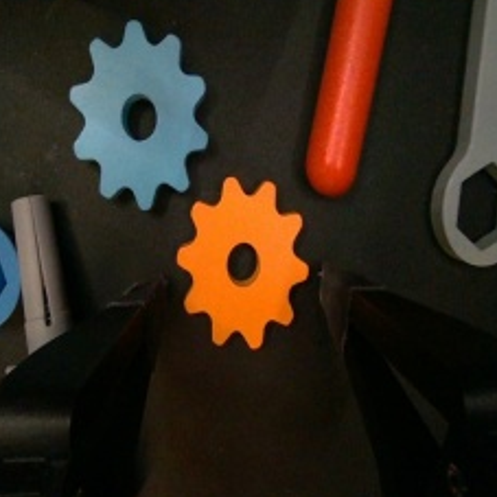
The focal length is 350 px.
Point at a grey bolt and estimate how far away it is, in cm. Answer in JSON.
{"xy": [33, 263], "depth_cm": 13.1}
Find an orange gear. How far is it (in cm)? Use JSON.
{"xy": [241, 259], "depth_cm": 14.9}
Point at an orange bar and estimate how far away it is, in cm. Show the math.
Position in the image: (355, 77)
Endpoints: (321, 74), (375, 84)
Apparent size = √((375 - 321)² + (84 - 74)²) = 55 px
Actual size ≈ 2.0 cm
Distance = focal length · actual size / apparent size = 350 · 2.0 / 55 = 12.7 cm
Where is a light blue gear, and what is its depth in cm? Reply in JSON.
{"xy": [139, 117], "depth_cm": 14.2}
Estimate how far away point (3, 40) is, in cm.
13.8
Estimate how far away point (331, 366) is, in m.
0.154
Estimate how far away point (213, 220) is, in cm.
14.0
